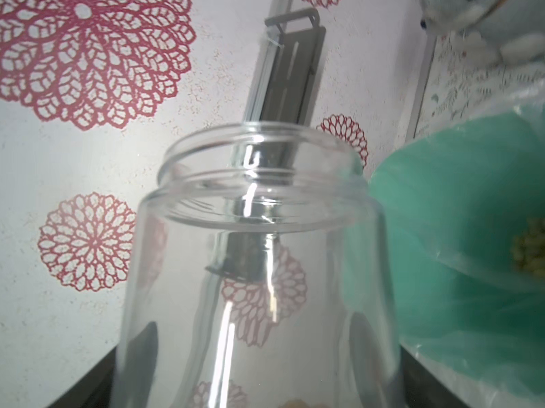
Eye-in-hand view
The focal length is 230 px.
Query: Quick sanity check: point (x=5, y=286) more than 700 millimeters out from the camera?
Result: no
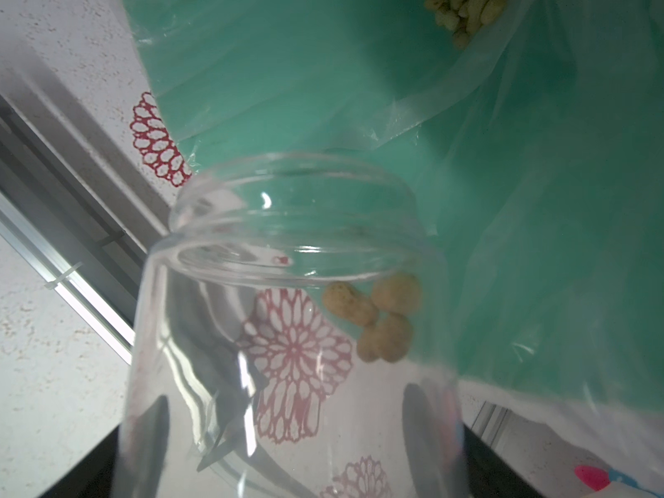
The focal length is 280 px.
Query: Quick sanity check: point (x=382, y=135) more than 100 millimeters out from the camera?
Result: yes
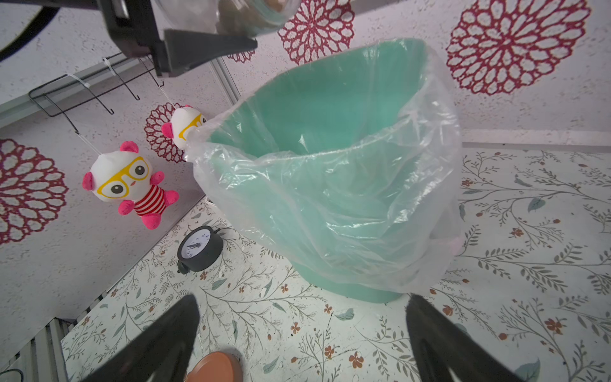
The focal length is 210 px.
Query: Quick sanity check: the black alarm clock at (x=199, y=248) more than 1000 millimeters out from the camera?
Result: no
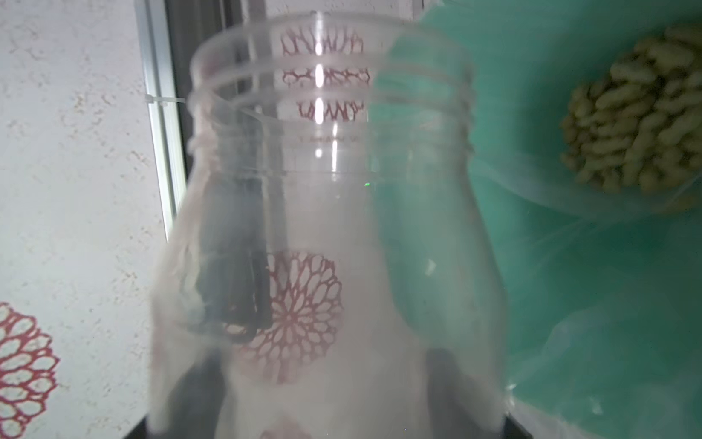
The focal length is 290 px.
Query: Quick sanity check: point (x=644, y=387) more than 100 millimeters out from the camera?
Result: yes
